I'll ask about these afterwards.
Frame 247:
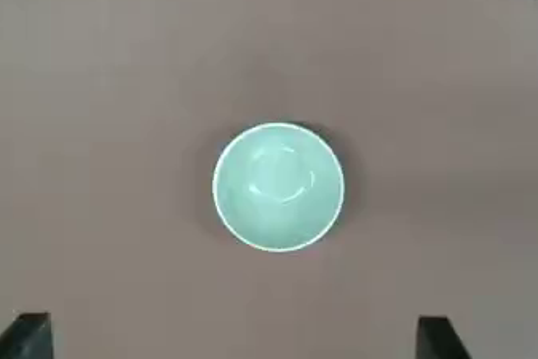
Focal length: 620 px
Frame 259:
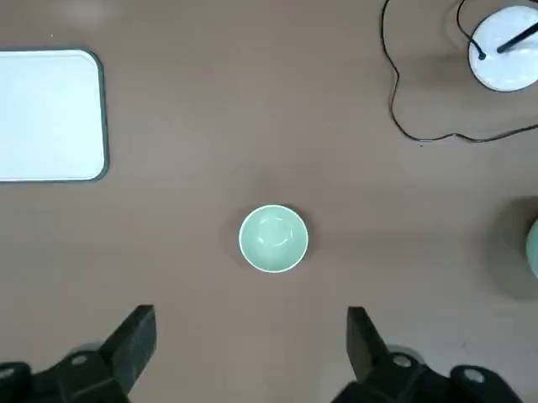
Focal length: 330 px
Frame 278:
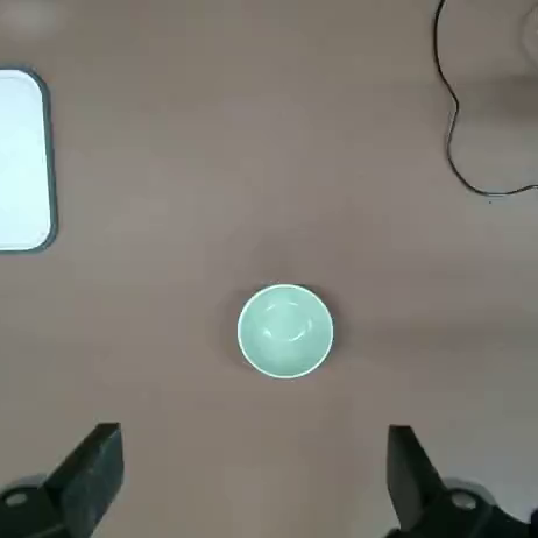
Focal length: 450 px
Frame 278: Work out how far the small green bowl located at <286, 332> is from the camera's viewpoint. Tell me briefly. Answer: The small green bowl located at <286, 332> has a depth from the camera of 613 mm.
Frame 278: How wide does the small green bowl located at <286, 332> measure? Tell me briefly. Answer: The physical width of the small green bowl located at <286, 332> comes out to 125 mm.
